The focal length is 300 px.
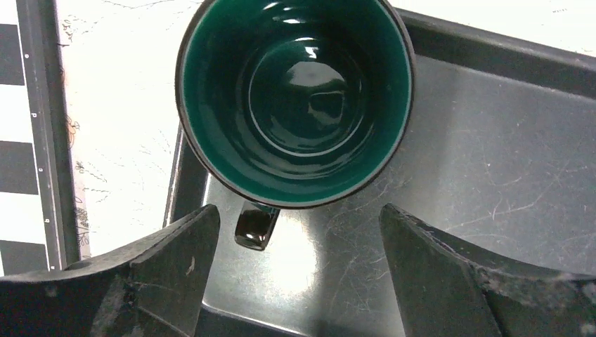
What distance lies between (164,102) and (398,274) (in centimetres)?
17.7

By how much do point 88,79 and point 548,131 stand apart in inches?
11.76

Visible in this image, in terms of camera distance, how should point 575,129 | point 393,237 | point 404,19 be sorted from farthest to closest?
point 575,129 → point 404,19 → point 393,237

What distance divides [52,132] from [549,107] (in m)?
0.312

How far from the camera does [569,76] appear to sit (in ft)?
0.550

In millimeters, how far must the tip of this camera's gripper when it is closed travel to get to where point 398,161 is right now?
84

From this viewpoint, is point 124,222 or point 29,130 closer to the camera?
point 29,130

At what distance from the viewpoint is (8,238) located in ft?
0.695

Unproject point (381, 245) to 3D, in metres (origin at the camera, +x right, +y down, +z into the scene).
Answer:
(0.055, 0.050, 0.209)

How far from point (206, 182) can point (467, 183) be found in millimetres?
173

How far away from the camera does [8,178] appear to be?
202mm

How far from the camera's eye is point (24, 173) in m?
0.200

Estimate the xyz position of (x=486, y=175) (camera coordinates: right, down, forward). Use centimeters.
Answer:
(11.8, 0.2, 19.3)

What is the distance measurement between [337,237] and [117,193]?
0.162m

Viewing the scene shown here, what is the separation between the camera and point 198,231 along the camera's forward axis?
0.119 m

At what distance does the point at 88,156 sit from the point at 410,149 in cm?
22.4

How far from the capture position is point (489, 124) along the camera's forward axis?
0.187 metres

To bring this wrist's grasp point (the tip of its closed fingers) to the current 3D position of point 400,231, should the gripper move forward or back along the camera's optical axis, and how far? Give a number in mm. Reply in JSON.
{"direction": "back", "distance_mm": 31}

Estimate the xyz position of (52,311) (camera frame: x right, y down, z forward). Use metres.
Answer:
(-0.043, 0.024, 0.052)

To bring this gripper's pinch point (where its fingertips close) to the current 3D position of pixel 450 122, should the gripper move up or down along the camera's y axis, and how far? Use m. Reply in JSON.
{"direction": "up", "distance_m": 0.049}

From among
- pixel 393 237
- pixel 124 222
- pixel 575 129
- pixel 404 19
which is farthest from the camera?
pixel 124 222

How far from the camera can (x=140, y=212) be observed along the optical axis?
22.1cm

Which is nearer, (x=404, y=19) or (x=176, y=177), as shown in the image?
(x=404, y=19)

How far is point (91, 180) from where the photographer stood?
21.9 centimetres

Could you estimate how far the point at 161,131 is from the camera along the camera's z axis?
207 millimetres

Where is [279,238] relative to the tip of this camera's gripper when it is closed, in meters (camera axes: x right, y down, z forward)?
(-0.014, 0.029, 0.065)

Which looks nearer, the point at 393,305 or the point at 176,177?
the point at 176,177
